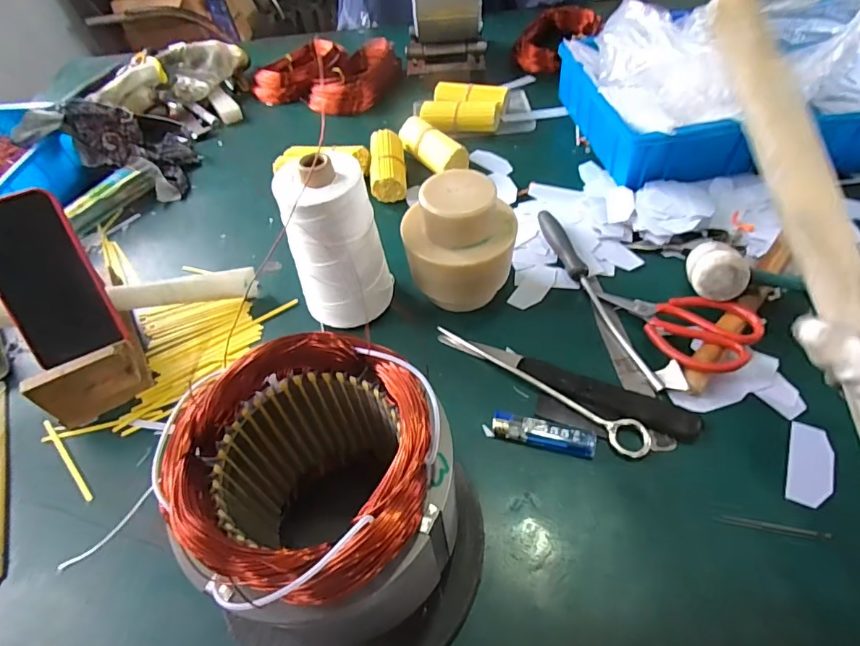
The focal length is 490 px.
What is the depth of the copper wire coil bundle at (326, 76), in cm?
87.5
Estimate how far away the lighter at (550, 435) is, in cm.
42.2
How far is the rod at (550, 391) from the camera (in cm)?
45.3
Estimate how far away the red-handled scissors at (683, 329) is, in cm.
46.8
